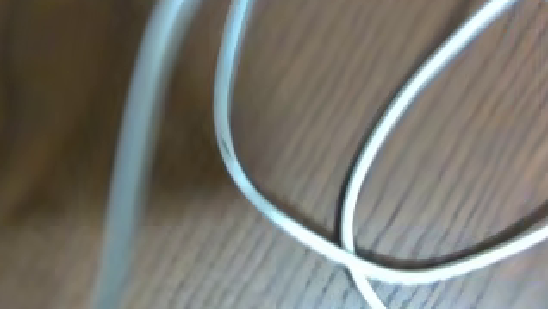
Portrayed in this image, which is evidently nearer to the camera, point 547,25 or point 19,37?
point 19,37

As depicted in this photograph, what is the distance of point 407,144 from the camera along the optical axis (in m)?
0.156

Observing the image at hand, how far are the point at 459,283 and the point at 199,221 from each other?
71 mm

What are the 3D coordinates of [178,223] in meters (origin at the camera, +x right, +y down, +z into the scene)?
(-0.026, 0.018, 0.148)

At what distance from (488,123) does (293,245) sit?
0.059m

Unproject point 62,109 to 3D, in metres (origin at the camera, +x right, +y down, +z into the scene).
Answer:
(-0.056, -0.012, 0.142)

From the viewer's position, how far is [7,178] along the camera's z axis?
140 mm

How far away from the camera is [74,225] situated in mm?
143

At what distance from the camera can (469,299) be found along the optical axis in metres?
0.160

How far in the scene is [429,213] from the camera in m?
0.157

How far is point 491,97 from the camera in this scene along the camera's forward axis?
0.521 feet

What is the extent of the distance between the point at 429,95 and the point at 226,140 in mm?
53

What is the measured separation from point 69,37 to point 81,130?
24 millimetres

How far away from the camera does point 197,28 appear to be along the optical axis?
14.8 cm

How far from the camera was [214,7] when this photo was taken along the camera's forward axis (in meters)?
0.148

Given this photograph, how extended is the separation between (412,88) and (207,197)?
60 millimetres

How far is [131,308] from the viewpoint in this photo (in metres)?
0.146

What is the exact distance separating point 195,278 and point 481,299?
0.077 metres

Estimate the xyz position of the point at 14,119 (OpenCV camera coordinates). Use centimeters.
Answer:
(-6.8, -1.0, 14.0)
